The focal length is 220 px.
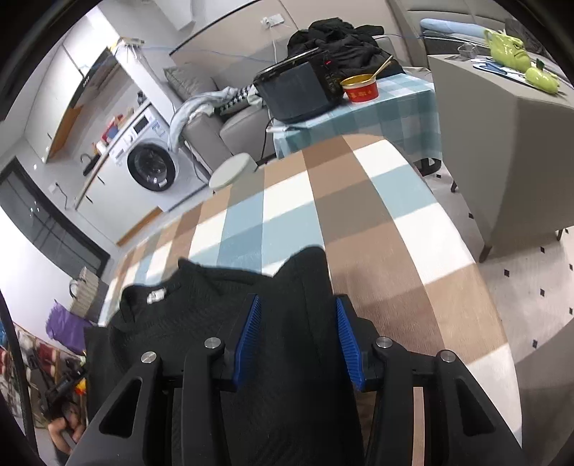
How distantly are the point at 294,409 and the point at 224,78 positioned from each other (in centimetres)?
225.2

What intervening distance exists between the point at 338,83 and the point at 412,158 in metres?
0.390

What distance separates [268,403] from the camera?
117mm

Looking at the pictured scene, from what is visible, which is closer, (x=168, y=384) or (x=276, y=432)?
(x=168, y=384)

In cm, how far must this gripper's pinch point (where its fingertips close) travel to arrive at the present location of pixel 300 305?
1.9

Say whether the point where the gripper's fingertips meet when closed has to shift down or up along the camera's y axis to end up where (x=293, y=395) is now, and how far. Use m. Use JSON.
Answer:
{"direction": "down", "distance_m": 0.056}

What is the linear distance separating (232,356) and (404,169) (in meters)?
0.237

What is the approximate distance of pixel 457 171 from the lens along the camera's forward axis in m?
0.505

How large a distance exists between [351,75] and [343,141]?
2.008ft

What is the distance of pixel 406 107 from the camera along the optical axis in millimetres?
548

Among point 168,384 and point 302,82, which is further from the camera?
point 302,82

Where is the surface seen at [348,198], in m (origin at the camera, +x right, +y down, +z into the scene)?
(0.056, -0.051, 0.226)

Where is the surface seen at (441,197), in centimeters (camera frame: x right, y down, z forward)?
(55.5, -18.5, 68.6)

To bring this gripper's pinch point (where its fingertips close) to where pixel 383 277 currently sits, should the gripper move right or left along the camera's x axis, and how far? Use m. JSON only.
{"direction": "right", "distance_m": 0.067}

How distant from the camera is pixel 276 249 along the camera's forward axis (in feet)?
0.752

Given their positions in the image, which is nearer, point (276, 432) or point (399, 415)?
point (399, 415)

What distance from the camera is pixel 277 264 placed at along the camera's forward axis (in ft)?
0.710

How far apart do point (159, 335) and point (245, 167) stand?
110.0cm

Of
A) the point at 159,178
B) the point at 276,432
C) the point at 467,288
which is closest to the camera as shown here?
the point at 276,432

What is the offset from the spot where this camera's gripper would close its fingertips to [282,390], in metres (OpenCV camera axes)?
(-0.010, 0.056, -0.011)

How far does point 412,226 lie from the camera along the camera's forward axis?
0.565 ft

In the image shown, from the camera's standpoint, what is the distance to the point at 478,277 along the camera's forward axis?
0.394ft

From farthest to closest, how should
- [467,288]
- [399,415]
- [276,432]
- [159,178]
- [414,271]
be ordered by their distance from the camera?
[159,178] > [414,271] > [467,288] > [276,432] > [399,415]

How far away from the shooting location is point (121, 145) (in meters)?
1.360

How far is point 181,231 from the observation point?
37.2cm

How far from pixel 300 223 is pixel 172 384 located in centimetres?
19.7

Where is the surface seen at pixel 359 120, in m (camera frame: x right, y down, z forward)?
(0.204, -0.399, 0.600)
